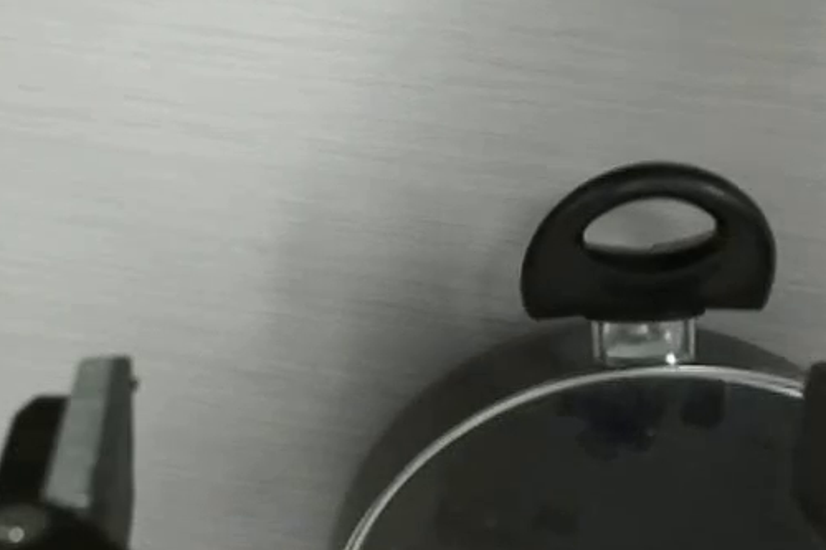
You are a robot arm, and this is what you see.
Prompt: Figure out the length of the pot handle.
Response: 82 mm.

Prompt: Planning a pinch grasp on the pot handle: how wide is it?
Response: 55 mm.

